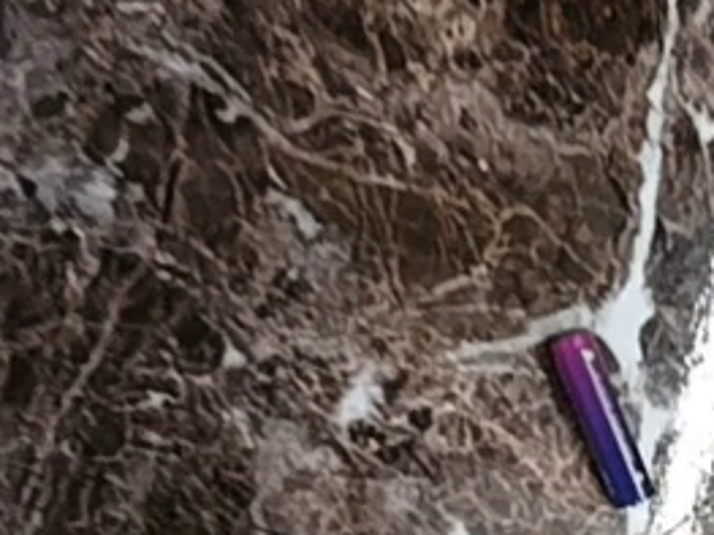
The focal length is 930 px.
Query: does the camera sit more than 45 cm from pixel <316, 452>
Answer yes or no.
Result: no
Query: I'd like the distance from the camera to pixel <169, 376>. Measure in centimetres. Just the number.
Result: 21.7
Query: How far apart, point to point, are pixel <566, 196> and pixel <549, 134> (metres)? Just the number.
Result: 0.017
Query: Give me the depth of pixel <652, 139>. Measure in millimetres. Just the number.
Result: 231
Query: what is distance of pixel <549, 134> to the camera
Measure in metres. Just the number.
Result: 0.231
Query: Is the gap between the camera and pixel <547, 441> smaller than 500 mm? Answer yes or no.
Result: yes
